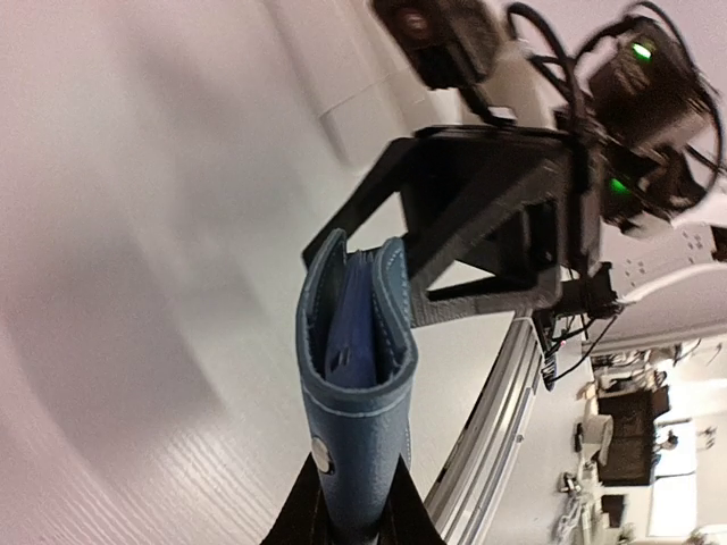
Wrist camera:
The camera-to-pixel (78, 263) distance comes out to 13.1 cm.
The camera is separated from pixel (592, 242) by 14.1 cm.
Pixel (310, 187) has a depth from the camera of 23.4 cm.
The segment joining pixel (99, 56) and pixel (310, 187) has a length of 14.4 cm.
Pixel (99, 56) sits 13.8 cm from the camera.
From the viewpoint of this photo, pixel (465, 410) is 35.9 cm away.
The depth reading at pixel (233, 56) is 19.8 cm.
